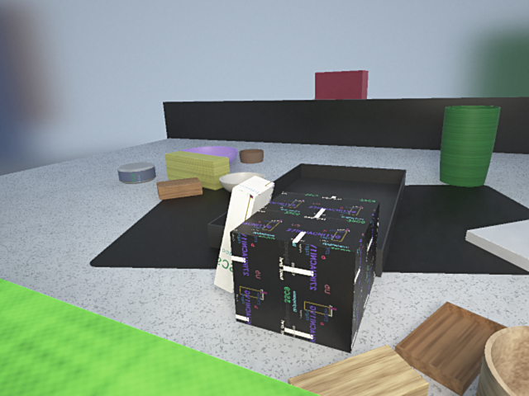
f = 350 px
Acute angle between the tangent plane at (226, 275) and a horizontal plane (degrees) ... 90°
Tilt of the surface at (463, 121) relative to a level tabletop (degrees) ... 90°
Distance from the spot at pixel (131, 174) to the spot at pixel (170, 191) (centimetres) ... 17.3 cm
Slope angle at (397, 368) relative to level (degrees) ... 0°
